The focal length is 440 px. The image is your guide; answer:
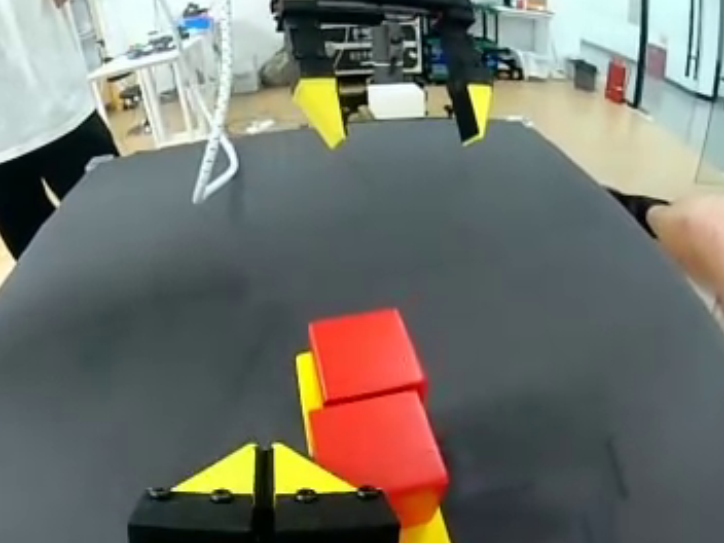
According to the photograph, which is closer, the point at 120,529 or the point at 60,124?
the point at 120,529

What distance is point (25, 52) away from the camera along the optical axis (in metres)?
0.56

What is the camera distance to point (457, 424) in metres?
0.23

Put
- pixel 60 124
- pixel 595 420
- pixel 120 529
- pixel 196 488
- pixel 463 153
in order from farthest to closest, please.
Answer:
1. pixel 60 124
2. pixel 463 153
3. pixel 595 420
4. pixel 120 529
5. pixel 196 488

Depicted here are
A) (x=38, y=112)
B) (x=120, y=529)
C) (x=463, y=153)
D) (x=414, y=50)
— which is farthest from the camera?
(x=414, y=50)

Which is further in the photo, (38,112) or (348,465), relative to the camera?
(38,112)

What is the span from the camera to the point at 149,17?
3.28 m

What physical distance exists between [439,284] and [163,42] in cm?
250.1

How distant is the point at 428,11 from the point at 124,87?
4.02m

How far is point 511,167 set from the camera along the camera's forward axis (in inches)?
19.47

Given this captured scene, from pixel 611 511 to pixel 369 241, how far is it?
0.28 m

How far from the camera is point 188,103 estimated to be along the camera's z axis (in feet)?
7.42

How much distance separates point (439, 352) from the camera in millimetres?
277

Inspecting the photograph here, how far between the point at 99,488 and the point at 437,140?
0.53 m

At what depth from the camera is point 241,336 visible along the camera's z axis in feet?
0.94

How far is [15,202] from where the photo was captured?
2.273 feet

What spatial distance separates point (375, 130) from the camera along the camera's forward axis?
58.3 centimetres

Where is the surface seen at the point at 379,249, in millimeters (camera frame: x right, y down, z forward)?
(15, -18, 365)

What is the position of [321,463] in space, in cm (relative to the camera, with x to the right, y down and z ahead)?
(-0.8, 4.5, 9.4)

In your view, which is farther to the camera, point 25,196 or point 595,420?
point 25,196

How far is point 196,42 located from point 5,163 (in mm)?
1814

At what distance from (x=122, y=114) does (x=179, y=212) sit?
3967mm

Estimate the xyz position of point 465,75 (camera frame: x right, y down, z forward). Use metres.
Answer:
(0.072, -0.126, 0.257)
